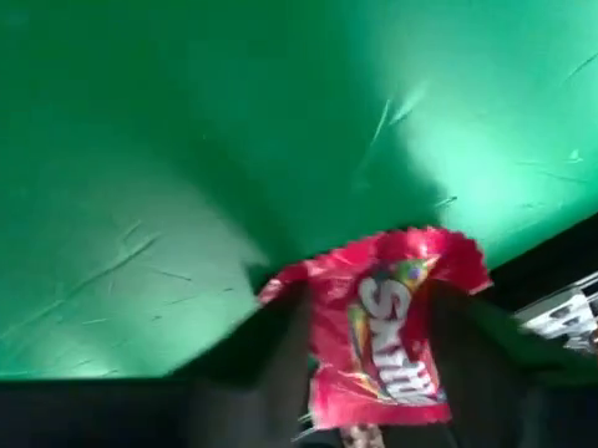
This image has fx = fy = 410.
For the surface at <449, 431> versus the red packet at <385, 330>, closer to the camera is the red packet at <385, 330>.
The depth at the surface at <541, 259> is 14 cm.
The segment joining the red packet at <385, 330> and the surface at <208, 339> has a length of 5 cm.
Looking through the camera, the surface at <208, 339> is about 12 cm away.
Judging by eye, the surface at <335, 265> is 11 cm from the camera.
The depth at the surface at <456, 293> is 9 cm.
From the viewpoint, the surface at <324, 265> is farther than the surface at <265, 335> by approximately 3 cm.
